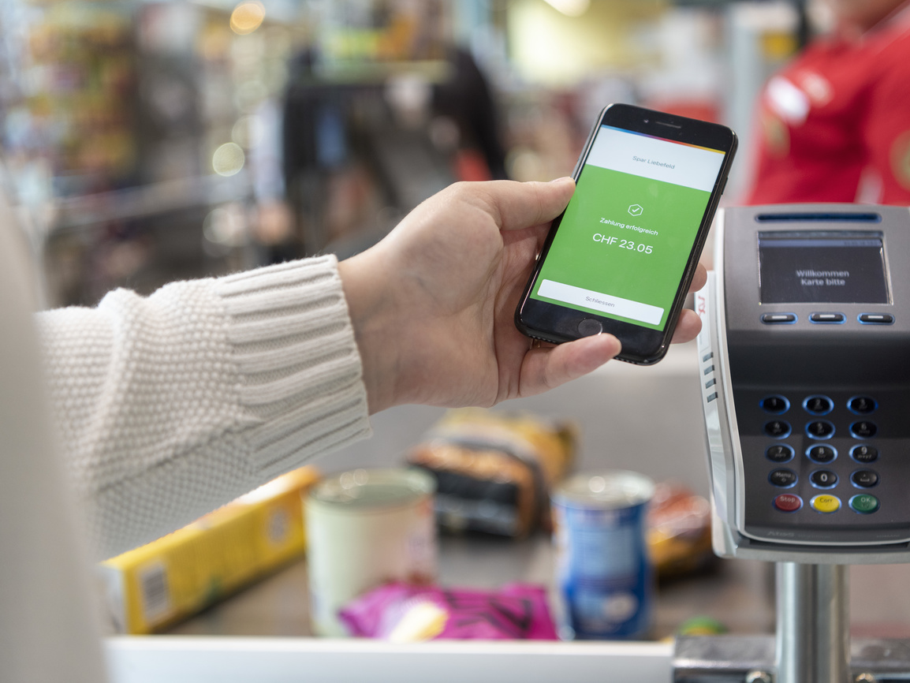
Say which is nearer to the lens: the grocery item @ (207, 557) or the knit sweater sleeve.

The knit sweater sleeve.

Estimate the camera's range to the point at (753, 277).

About 24.7 inches.

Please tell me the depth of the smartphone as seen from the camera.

About 27.4 inches.

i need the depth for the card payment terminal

About 24.4 inches.

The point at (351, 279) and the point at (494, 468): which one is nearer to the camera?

The point at (351, 279).

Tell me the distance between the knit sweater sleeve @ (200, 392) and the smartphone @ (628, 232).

About 9.3 inches.

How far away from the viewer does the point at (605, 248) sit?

About 27.5 inches.

